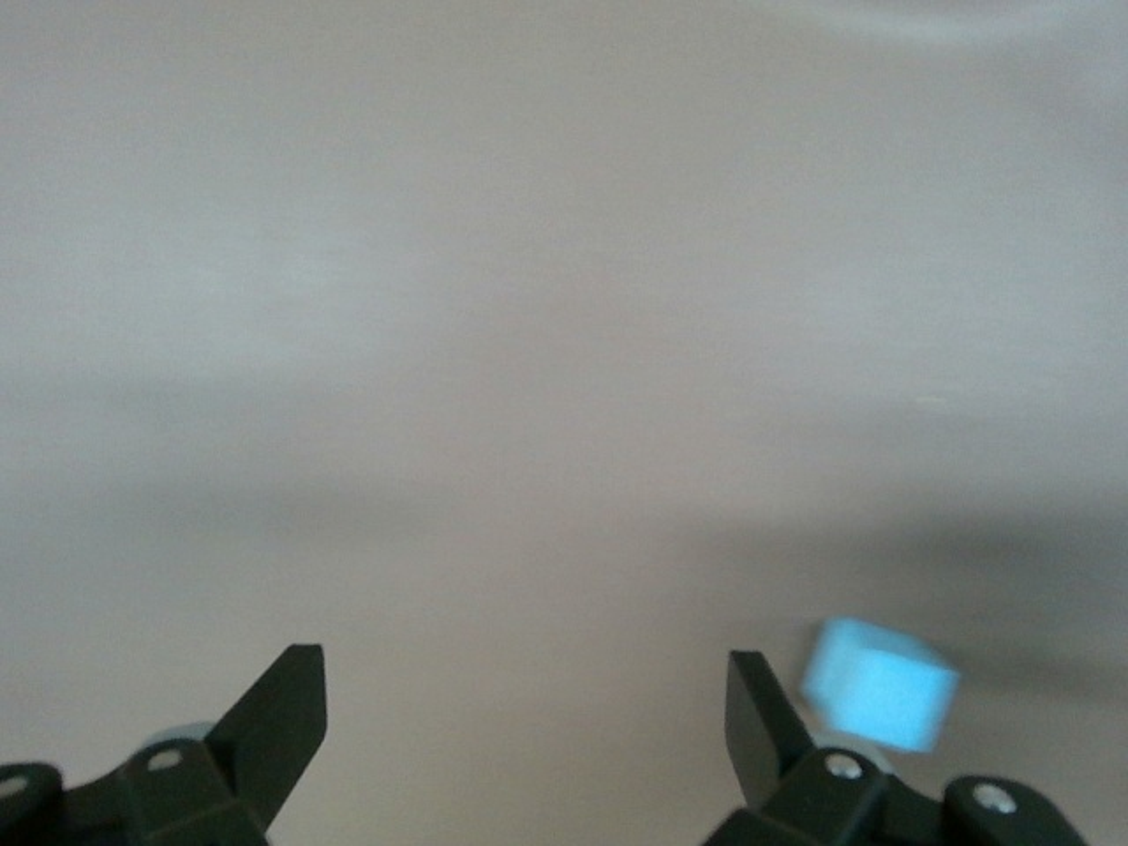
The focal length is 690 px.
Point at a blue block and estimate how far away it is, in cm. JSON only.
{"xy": [875, 682], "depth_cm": 45.4}
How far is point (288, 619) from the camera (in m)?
0.515
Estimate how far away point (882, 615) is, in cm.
49.7
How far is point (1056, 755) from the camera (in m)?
0.502
